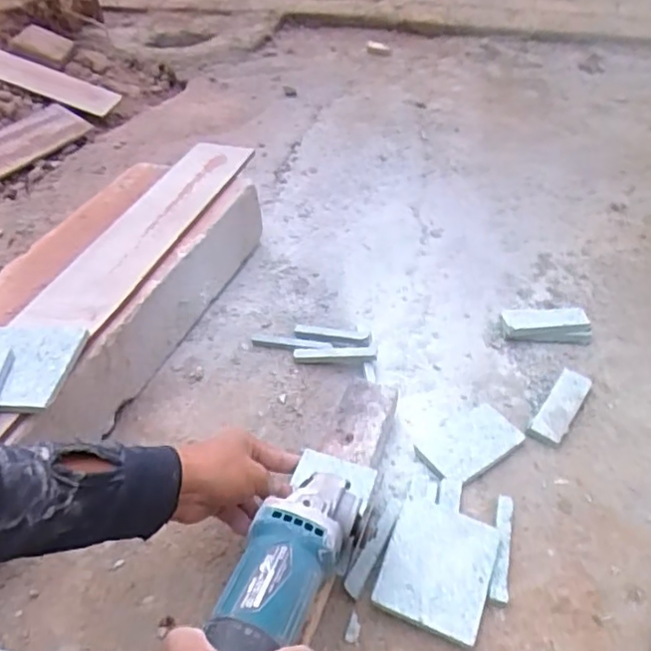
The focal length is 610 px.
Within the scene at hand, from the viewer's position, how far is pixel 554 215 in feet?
3.18

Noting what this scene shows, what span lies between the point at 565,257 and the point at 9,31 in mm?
1446

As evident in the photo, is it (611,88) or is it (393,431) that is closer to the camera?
(393,431)

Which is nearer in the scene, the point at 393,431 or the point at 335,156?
the point at 393,431

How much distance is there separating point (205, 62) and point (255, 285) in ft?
3.19

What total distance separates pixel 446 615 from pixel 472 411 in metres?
0.23

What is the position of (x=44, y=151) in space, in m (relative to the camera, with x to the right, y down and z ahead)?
(-0.537, -0.332, 1.173)

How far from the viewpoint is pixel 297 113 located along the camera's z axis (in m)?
1.34

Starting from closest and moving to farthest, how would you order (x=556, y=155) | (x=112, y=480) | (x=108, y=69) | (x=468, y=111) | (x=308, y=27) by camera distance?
(x=112, y=480)
(x=556, y=155)
(x=468, y=111)
(x=108, y=69)
(x=308, y=27)

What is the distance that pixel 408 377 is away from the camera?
717mm

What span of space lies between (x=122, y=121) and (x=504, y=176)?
83.5 cm

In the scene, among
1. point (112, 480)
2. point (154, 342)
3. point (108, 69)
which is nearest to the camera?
point (112, 480)

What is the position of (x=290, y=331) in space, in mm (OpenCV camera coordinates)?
(-44, 8, 766)

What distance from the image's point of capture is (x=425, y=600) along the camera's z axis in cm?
48.8

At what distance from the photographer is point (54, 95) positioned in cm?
129.3

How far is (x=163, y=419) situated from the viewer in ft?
2.23

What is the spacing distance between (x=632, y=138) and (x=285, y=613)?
3.547 feet

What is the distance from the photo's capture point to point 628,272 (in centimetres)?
84.2

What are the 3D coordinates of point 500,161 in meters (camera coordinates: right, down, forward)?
(0.312, -0.293, 1.098)

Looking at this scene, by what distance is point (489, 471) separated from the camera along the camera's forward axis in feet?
1.98

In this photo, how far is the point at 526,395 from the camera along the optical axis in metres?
0.68

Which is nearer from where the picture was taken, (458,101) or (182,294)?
(182,294)

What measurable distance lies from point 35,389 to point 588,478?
1.724ft
